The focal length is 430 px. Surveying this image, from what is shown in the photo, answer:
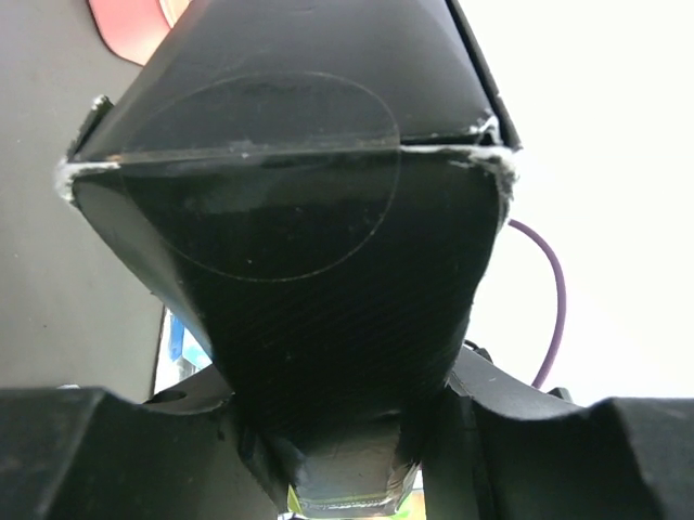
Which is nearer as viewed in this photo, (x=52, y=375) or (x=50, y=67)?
(x=52, y=375)

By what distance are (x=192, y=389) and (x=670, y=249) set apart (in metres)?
0.683

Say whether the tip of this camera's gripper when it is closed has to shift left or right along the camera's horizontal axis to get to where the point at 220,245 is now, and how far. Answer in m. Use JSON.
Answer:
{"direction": "left", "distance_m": 0.017}

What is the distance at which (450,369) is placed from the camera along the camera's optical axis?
0.078 meters

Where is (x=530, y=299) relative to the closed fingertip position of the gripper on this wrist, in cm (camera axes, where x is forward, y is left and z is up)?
(48.1, -26.5, -3.9)

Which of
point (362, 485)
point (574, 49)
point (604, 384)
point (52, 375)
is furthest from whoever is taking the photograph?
point (574, 49)

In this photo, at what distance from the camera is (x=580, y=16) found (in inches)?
24.86

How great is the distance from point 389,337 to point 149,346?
0.407 metres

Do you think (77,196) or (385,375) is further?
(385,375)

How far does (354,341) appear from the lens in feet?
0.214

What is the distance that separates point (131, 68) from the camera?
502mm

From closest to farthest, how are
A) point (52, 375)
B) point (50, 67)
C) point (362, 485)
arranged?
point (362, 485) < point (52, 375) < point (50, 67)

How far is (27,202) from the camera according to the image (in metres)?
0.316

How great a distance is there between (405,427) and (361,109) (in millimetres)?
66

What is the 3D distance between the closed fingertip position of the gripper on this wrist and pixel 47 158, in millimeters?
336

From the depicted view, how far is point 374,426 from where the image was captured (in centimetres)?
8.6

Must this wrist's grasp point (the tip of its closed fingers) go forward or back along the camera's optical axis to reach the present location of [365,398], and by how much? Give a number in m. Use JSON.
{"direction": "back", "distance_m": 0.072}

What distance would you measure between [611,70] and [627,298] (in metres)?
0.332

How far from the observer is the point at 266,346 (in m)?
0.065

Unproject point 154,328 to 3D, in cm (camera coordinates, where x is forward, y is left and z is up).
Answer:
(42.4, 19.9, -6.8)

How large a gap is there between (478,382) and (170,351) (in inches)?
16.42

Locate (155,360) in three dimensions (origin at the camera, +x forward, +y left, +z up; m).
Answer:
(0.413, 0.193, -0.098)

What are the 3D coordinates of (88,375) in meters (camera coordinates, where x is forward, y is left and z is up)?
(0.330, 0.208, -0.090)

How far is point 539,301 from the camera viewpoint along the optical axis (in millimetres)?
627

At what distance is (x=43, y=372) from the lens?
0.294m

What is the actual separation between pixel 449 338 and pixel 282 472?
0.154ft

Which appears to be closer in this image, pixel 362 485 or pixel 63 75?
pixel 362 485
